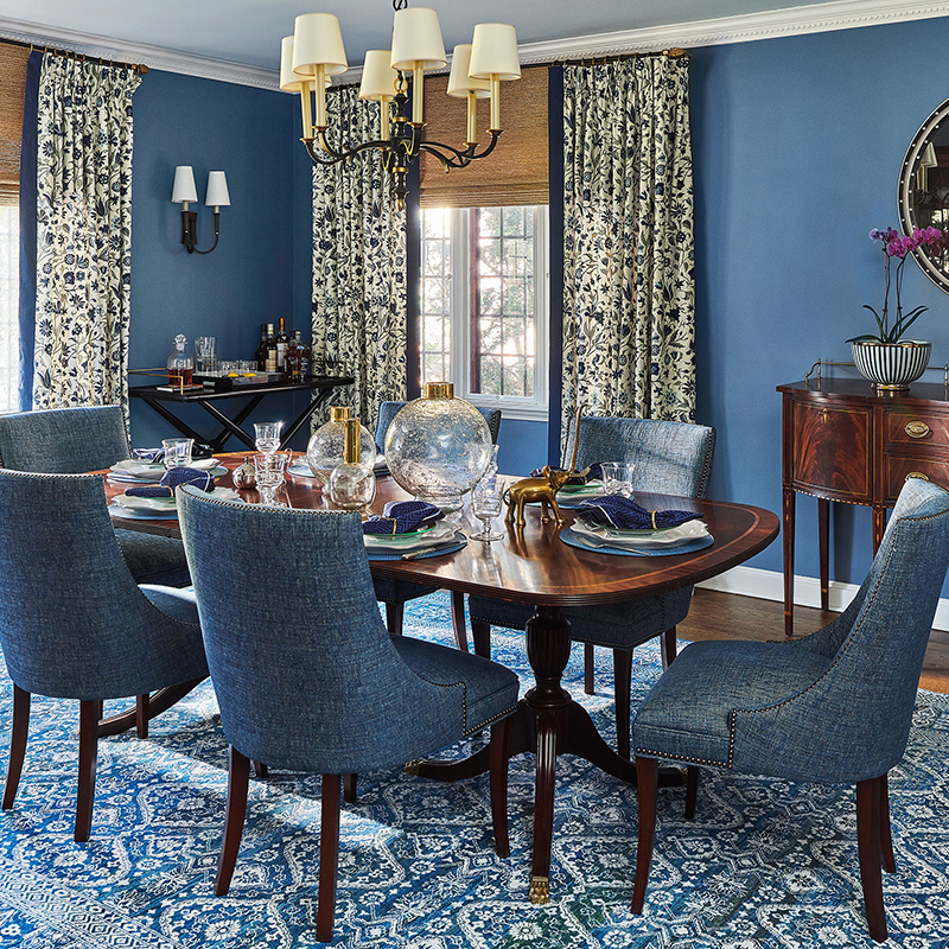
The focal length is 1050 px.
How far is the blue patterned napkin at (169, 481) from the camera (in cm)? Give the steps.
Opposite edges: (125, 490), (213, 480)
Actual span ≈ 24.6 cm
Apparent span = √((213 - 125)² + (490 - 480)²) = 89 px
Depth = focal length × actual span / apparent span = 1050 × 24.6 / 89 = 290.2 cm
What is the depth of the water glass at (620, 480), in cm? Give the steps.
Opposite edges: (628, 462), (628, 498)
Actual span ≈ 9.8 cm
Apparent span = 498 - 462 = 36 px
Depth = focal length × actual span / apparent span = 1050 × 9.8 / 36 = 285.8 cm
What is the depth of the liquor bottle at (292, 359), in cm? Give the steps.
Opposite edges: (294, 331), (294, 381)
Actual span ≈ 26.4 cm
Apparent span = 381 - 331 = 50 px
Depth = focal length × actual span / apparent span = 1050 × 26.4 / 50 = 554.4 cm
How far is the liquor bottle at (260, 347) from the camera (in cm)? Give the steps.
Opposite edges: (261, 323), (259, 371)
Actual span ≈ 25.8 cm
Apparent span = √((261 - 259)² + (371 - 323)²) = 48 px
Depth = focal length × actual span / apparent span = 1050 × 25.8 / 48 = 564.4 cm
